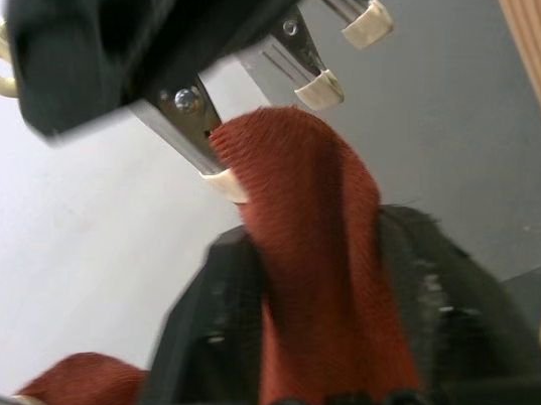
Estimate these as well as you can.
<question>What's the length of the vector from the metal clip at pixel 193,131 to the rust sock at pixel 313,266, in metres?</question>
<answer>Roughly 0.041 m in a straight line.</answer>
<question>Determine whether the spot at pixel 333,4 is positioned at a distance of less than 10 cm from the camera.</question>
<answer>No</answer>
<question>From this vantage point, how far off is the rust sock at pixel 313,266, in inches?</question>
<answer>The rust sock at pixel 313,266 sits about 3.7 in away.</answer>
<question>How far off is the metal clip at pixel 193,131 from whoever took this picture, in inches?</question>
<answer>Estimated at 3.4 in.</answer>
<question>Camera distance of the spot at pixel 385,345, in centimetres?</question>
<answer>The depth is 9.4 cm.</answer>
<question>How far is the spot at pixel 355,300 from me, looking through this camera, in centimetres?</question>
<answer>About 9.5 cm.</answer>
